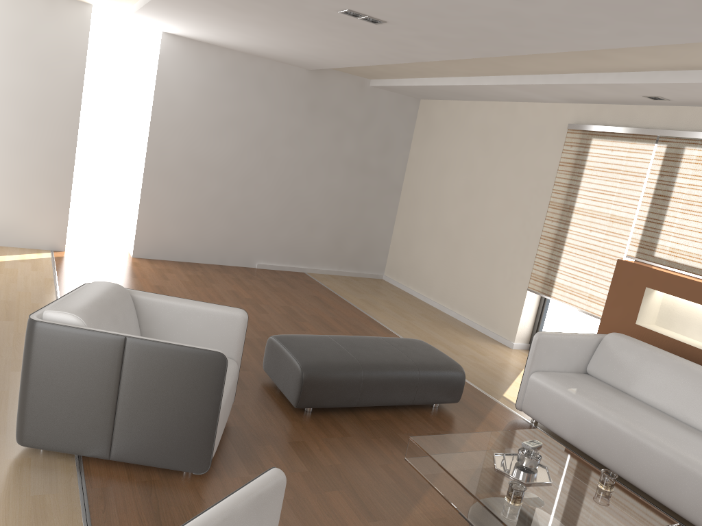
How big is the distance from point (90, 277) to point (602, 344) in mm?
4597

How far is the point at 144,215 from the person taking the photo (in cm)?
691

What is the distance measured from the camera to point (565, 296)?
5728 millimetres

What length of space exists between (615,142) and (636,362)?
211 centimetres

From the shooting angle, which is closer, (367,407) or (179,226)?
(367,407)

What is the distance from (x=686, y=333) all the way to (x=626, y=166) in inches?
58.8

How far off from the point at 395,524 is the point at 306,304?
374 centimetres

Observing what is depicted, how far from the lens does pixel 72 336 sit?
8.83ft

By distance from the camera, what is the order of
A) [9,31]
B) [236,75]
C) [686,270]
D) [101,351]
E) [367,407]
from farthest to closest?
[236,75] > [9,31] > [686,270] > [367,407] > [101,351]

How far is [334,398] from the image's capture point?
150 inches

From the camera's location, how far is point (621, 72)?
14.7 ft

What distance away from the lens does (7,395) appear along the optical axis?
3317mm

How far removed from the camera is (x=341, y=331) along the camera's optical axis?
18.7ft

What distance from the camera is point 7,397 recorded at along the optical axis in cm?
330

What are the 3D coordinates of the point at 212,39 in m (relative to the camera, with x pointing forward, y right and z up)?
(6.38, -1.46, 2.35)

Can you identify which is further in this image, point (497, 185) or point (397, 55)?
point (497, 185)

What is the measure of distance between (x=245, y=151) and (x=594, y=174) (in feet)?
12.8

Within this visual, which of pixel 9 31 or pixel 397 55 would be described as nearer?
pixel 397 55

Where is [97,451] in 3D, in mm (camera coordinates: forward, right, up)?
(2796, -1165, -865)

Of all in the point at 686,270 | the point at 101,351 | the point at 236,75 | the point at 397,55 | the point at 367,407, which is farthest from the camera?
the point at 236,75

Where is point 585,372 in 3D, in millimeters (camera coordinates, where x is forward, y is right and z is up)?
(4626, 1781, -837)

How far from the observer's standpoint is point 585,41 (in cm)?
348

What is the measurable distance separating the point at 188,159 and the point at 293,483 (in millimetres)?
4842
